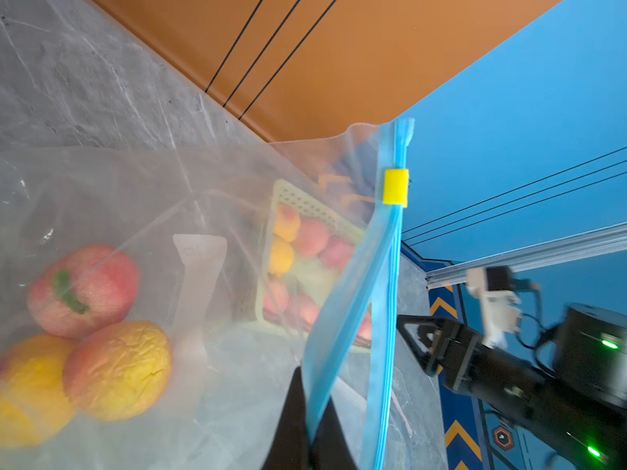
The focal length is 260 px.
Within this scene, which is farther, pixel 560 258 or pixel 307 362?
pixel 560 258

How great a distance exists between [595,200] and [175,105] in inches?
34.28

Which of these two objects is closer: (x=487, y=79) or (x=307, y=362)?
(x=307, y=362)

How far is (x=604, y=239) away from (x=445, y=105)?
0.551 metres

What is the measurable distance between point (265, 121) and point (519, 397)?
53.6cm

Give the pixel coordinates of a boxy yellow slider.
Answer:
(395, 187)

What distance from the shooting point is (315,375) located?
8.5cm

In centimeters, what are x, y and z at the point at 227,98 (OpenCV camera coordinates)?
(-16.4, -24.2, 49.3)

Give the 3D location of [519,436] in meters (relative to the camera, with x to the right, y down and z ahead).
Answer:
(0.489, 0.450, 0.642)

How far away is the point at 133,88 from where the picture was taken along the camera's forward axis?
37.0 cm

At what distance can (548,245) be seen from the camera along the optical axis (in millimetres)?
718

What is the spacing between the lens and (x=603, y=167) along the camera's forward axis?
52.2 cm

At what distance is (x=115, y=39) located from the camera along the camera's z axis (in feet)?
1.222

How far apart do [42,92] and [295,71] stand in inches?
13.05

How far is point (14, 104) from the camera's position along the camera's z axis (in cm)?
27.4

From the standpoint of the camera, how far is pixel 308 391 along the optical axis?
8.0 cm

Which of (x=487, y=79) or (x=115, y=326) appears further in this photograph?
(x=487, y=79)

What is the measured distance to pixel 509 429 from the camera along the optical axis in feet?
2.160
